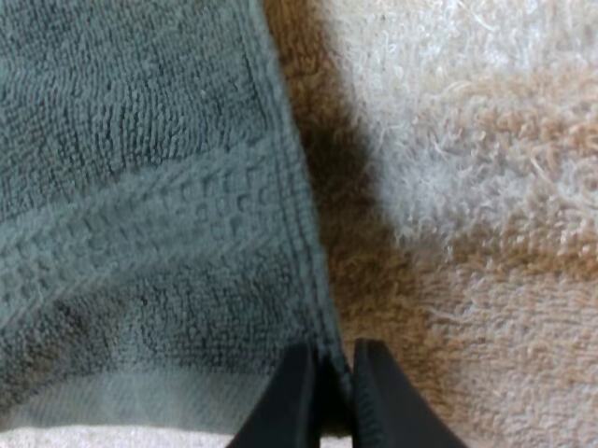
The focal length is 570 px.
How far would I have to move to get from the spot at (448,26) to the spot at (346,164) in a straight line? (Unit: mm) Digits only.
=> 42
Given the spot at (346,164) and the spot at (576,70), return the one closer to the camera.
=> spot at (576,70)
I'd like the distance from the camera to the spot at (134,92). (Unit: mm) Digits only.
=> 145
